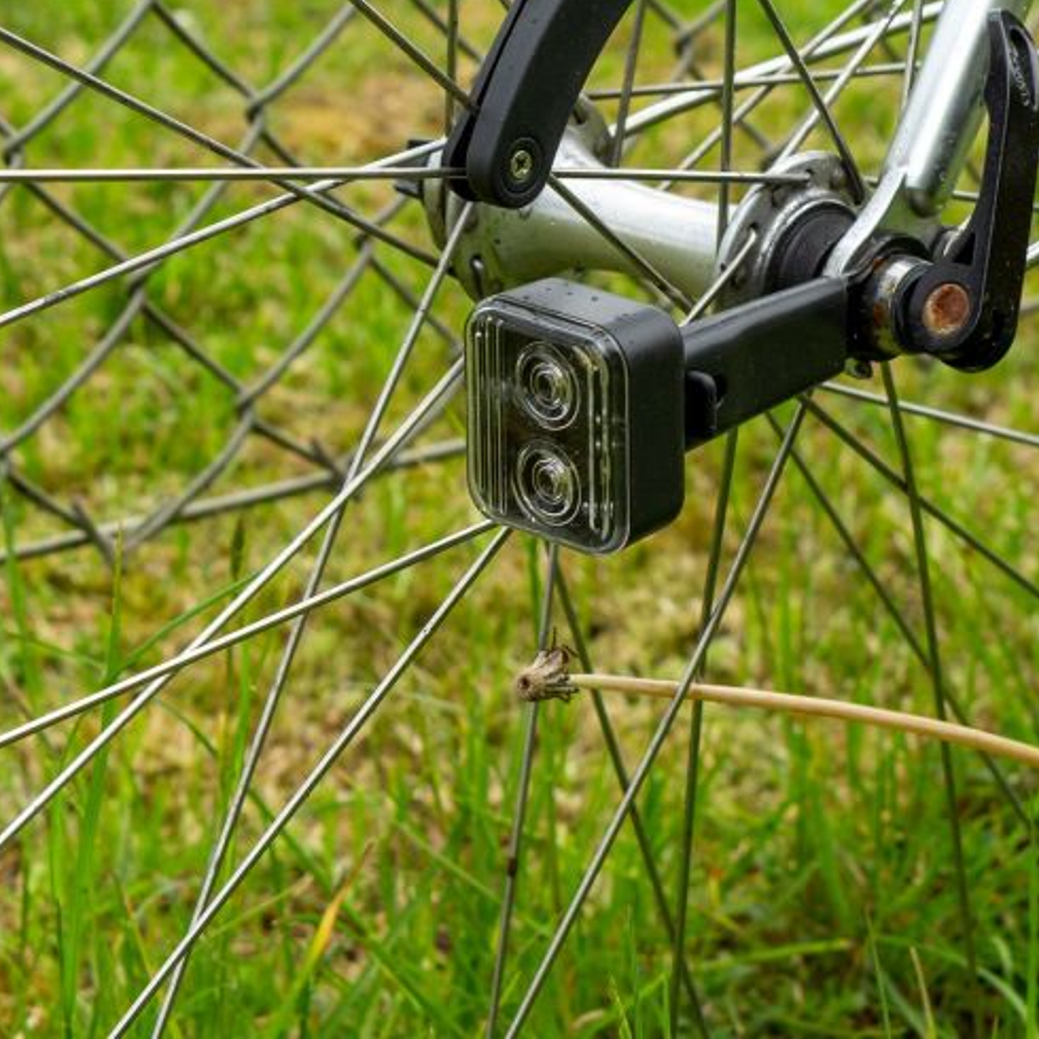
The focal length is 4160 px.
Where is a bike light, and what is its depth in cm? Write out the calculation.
Pixel: (575, 414)
Edge pixels: (543, 278), (607, 554)
Size in pixels = √((607 - 543)² + (554 - 278)²) = 283 px
Real size ≈ 6.0 cm
Depth = focal length · real size / size in pixels = 4160 · 6.0 / 283 = 88.2 cm
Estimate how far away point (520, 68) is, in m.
0.895
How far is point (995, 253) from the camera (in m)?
0.911
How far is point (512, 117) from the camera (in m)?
0.895
